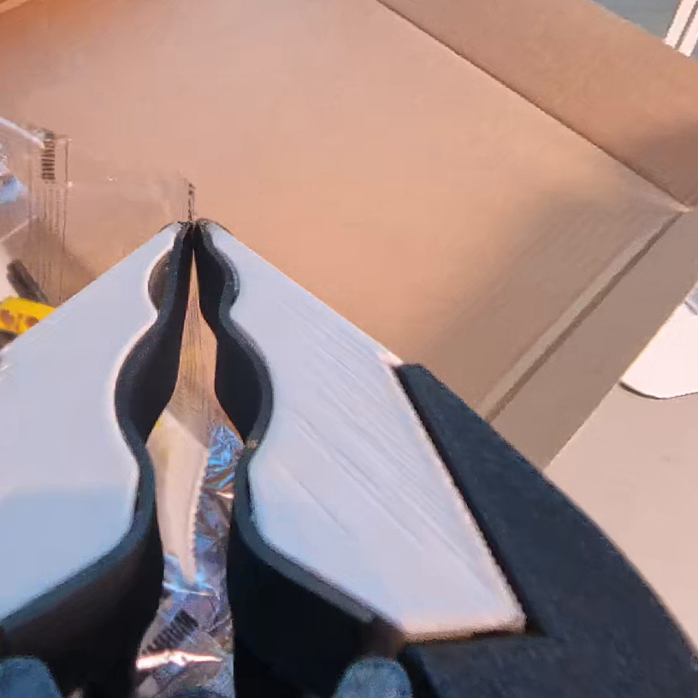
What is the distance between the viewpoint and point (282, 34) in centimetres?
34.6

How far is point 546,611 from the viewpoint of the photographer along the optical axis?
0.238ft

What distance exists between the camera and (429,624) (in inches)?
2.72

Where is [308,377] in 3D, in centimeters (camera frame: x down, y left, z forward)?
(0.4, 0.6, 9.5)

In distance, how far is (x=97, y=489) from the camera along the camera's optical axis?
0.074 m

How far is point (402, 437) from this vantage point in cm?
8.8

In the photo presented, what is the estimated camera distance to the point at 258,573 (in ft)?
0.238

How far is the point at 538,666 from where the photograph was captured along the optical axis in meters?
0.068

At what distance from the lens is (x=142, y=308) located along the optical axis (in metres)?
0.102

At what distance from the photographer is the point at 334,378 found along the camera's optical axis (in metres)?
0.096

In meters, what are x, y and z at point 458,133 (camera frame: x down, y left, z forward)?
(-0.103, -0.048, 0.339)

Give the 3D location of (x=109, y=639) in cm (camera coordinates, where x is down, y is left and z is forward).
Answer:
(3.0, 2.5, 7.0)
